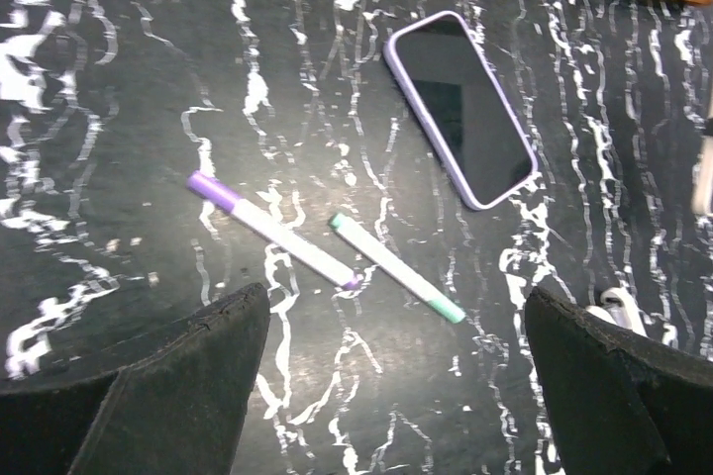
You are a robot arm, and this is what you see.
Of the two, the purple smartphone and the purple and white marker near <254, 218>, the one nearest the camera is the purple and white marker.
